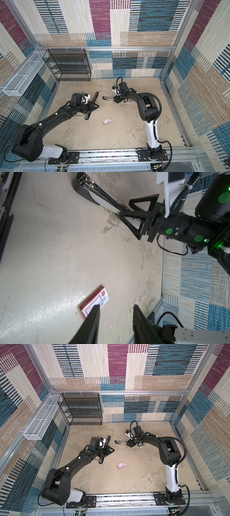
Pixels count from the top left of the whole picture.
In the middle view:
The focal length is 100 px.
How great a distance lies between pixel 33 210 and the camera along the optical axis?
13.8 centimetres

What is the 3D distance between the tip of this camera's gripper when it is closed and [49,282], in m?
0.126

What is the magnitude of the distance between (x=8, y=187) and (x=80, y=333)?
161 millimetres

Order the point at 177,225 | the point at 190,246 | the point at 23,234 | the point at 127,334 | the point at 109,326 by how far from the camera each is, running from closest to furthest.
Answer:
the point at 23,234 → the point at 177,225 → the point at 190,246 → the point at 109,326 → the point at 127,334

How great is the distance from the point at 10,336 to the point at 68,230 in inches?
6.34

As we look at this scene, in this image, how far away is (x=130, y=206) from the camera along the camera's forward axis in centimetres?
28.2

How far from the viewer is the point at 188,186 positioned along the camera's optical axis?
0.149 m

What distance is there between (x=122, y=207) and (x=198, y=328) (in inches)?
31.85

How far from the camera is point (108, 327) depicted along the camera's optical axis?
0.279 meters

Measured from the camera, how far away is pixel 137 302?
40.8 cm

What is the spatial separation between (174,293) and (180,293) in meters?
0.037

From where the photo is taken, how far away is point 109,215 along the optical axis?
0.250 meters

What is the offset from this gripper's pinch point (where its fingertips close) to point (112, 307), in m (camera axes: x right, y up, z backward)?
(-0.006, -0.089, -0.193)

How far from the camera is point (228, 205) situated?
16.0 centimetres

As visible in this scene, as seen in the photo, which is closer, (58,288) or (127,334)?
(58,288)

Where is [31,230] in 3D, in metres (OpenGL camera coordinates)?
(-0.120, 0.037, -0.138)

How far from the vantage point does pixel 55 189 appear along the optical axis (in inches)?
6.12

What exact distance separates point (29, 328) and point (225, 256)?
349mm

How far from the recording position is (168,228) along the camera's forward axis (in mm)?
215

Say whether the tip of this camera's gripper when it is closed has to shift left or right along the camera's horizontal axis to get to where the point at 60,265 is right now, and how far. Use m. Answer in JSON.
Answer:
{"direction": "left", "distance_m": 0.096}

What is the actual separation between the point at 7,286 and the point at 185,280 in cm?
78.7

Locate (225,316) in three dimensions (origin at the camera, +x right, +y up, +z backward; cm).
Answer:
(59.4, -29.3, -52.0)

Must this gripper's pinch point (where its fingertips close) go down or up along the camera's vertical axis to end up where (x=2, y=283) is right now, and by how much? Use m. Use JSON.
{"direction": "up", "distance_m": 0.019}

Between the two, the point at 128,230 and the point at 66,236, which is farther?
the point at 128,230

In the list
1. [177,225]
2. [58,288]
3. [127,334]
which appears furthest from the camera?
[127,334]

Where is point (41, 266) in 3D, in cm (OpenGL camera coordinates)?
(-11.4, -1.2, -15.0)
